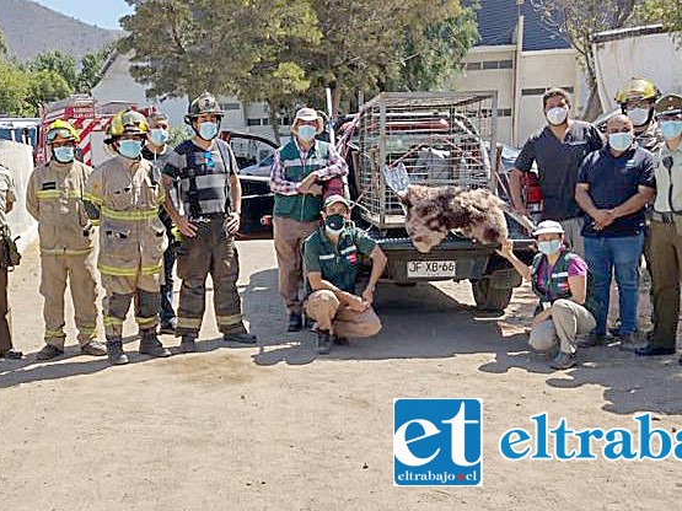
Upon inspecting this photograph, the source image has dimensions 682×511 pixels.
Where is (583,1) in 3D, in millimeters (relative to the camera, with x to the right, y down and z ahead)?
(6797, -7198, 26920)

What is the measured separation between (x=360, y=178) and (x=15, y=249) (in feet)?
11.8

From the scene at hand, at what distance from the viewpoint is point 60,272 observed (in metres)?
6.72

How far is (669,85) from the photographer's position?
704 inches

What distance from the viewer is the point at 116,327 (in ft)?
21.8

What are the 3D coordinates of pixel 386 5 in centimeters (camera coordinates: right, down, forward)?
(137, -772, 2858)

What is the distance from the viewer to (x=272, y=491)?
14.0 feet

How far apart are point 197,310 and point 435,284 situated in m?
3.67

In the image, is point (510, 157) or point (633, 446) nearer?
point (633, 446)

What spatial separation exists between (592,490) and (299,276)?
3868mm

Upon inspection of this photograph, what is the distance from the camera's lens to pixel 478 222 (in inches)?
284

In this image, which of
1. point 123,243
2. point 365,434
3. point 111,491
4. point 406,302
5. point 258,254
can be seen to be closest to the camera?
point 111,491

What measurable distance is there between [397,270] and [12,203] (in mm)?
3073

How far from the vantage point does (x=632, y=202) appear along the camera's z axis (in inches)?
267

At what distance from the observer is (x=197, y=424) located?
17.3 ft

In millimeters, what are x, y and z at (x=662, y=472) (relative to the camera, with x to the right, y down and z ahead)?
(1522, 1035, 4576)

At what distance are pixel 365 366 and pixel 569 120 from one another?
2531 mm

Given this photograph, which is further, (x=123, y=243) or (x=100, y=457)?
(x=123, y=243)

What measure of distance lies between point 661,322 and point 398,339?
1.95 m

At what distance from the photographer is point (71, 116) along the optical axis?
60.2 feet

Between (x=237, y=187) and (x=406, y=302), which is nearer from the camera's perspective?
(x=237, y=187)

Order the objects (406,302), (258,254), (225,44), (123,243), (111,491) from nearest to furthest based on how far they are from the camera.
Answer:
1. (111,491)
2. (123,243)
3. (406,302)
4. (258,254)
5. (225,44)

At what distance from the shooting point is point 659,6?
11131mm
